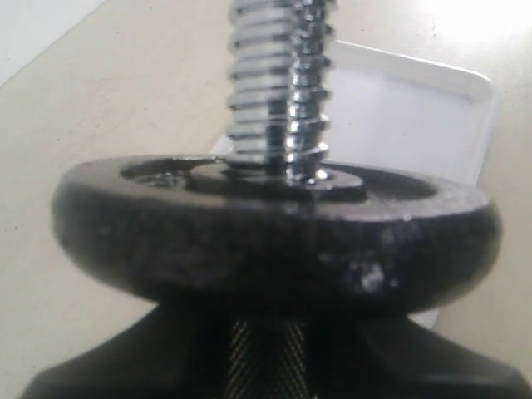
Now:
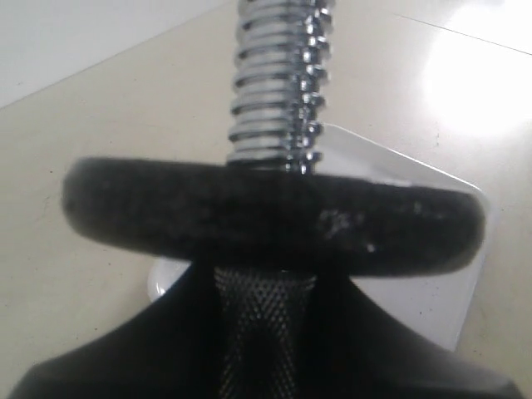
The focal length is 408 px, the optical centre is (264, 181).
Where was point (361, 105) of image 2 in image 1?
[350, 11]
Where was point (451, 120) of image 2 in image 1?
[447, 7]
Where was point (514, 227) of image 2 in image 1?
[519, 106]
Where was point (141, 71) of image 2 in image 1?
[121, 22]
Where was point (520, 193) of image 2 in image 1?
[524, 70]
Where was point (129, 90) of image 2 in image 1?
[113, 43]
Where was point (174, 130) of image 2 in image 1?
[166, 76]
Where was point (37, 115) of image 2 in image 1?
[32, 87]
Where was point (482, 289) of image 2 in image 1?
[488, 173]
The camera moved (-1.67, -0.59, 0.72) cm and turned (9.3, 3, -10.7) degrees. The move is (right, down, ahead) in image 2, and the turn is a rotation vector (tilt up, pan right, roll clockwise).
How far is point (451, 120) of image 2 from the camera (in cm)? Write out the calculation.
Same point in image 1: (447, 7)
Lens distortion: small
With the camera's turn undone = (447, 7) rotated by (-9.3, -3, 10.7) degrees = (435, 115)
Parallax in x = 435 - 451 = -16 px
Pixels from centre = 435 - 264 = 171 px
Depth = (focal length × move right - pixels from centre × move ahead) / parallax = (408 × (-1.67) - 171 × 0.72) / (-16) = (-681.36 - 123.12) / (-16) = -804.48 / (-16) = 50.3 cm
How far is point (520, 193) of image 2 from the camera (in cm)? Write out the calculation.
Same point in image 1: (524, 70)
Lens distortion: small
With the camera's turn undone = (524, 70) rotated by (-9.3, -3, 10.7) degrees = (499, 186)
Parallax in x = 499 - 520 = -21 px
Pixels from centre = 499 - 264 = 235 px
Depth = (focal length × move right - pixels from centre × move ahead) / parallax = (408 × (-1.67) - 235 × 0.72) / (-21) = (-681.36 - 169.2) / (-21) = -850.56 / (-21) = 40.5 cm
